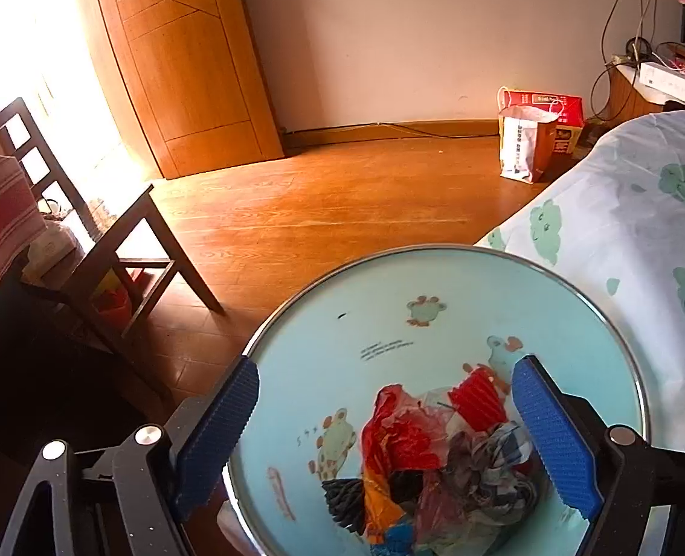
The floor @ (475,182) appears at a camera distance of 1.324 metres.
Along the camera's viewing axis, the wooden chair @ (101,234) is 0.741 metres out.
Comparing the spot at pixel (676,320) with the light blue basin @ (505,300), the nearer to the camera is the spot at pixel (676,320).
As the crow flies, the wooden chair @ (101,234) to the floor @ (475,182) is 1.250 metres.
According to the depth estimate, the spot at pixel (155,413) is 0.916 metres from the camera.
